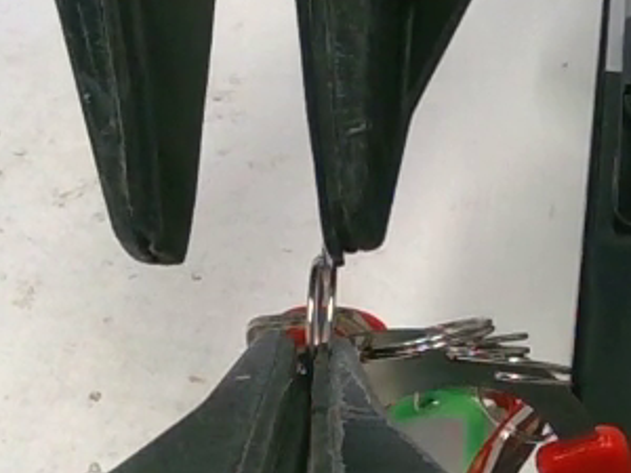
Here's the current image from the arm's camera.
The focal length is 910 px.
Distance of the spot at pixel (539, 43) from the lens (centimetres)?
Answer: 56.2 cm
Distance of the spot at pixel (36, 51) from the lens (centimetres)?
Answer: 60.6 cm
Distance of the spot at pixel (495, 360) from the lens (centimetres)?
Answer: 16.1 cm
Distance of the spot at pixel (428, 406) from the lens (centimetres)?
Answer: 15.9 cm
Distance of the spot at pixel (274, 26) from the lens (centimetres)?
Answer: 60.2 cm
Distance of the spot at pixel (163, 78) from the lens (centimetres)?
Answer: 14.2 cm
